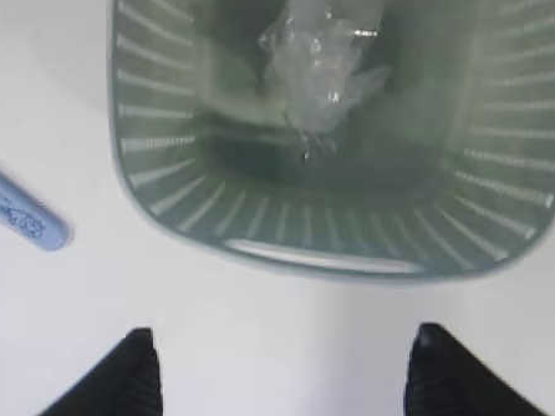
Does the basket seen at x=260, y=244 or the crumpled plastic sheet seen at x=315, y=57 sit farther from the camera? crumpled plastic sheet
Report the depth value at the spot at pixel x=55, y=130. Measure in inches. Number only. 11.3
Let me know the depth of the spot at pixel x=105, y=267. Measure in inches. Number only. 11.6
What depth would a depth sensor at the camera report for the spot at pixel x=368, y=196 in inches? Number only. 11.2
Range to the spot at pixel x=278, y=157 in inches? Number only. 11.2
Based on this photo, what's the distance between the basket seen at x=260, y=244 and the spot at pixel x=278, y=157 in inches? Number only. 2.9
Checking: how far is the spot at pixel x=461, y=316 from my camera right now in inches? Number only. 11.5
